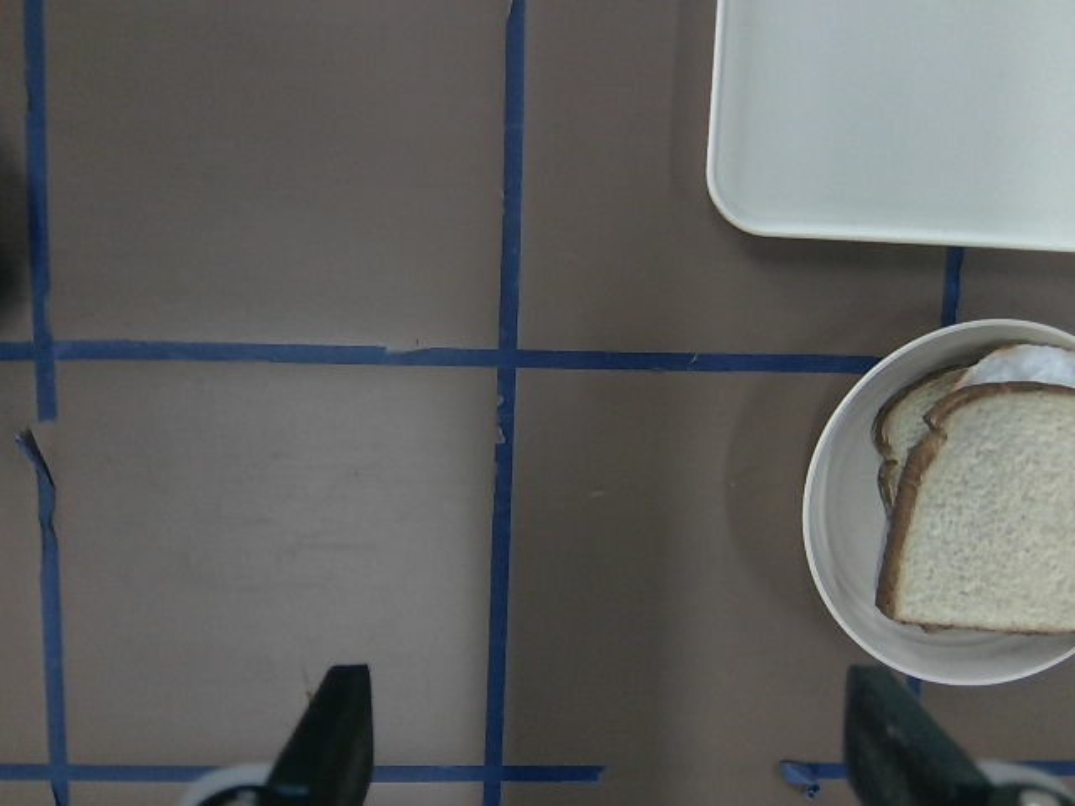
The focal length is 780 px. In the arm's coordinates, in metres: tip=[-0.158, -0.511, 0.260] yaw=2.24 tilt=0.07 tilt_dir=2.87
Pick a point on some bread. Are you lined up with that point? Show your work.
Bread: pixel (980, 553)
Where the gripper would land: (541, 477)
Gap right in the image ≈ 0.229 m
Gap up in the image ≈ -0.044 m
Image right, in the arm's axes = (cos(yaw), sin(yaw)) = (cos(2.24), sin(2.24)) = (-0.620, 0.784)
Image up, in the arm's axes = (-sin(yaw), cos(yaw)) = (-0.784, -0.620)
Move = gap right × image right + gap up × image up = 0.229 × (-0.620, 0.784) + (-0.044) × (-0.784, -0.620) = (-0.107, 0.207) m
New position = tip + move = (-0.158, -0.511) + (-0.107, 0.207) = (-0.265, -0.304) m
Distance to move = √((-0.107)² + 0.207²) = 0.233 m
Lined up (within 0.02 m)? 0.233 ≥ 0.02, so no
